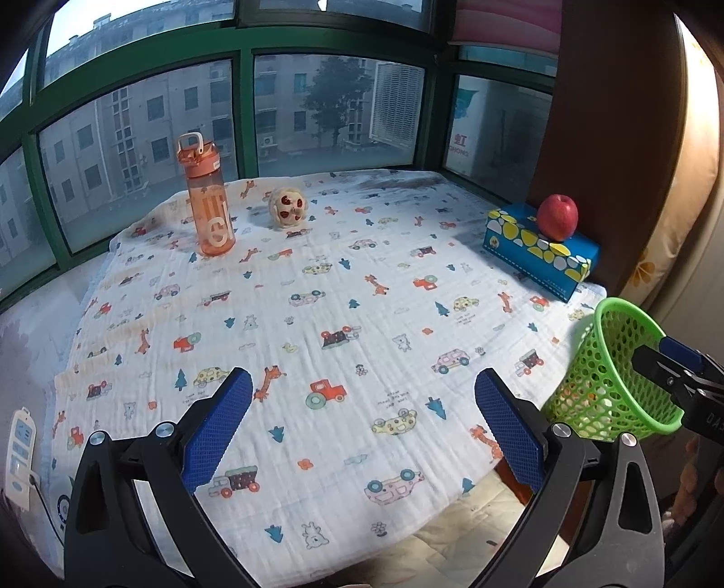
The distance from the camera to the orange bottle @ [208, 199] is 42 cm.
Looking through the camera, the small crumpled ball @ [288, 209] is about 53 cm away.
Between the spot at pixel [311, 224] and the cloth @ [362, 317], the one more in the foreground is the cloth @ [362, 317].
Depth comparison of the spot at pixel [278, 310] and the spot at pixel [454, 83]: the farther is the spot at pixel [454, 83].
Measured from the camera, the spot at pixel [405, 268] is 48 cm away.
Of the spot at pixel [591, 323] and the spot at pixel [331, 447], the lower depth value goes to the spot at pixel [331, 447].
